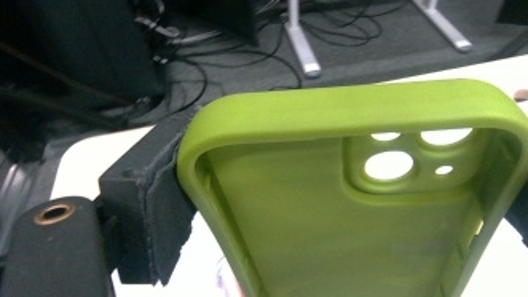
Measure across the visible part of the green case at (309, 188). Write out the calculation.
Actual span ≈ 7.3 cm
Opposite edges: (184, 188), (520, 188)
Span in pixels = 520 - 184 = 336 px
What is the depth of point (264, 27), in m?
1.708
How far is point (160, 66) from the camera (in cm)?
132.2
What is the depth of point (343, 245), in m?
0.098
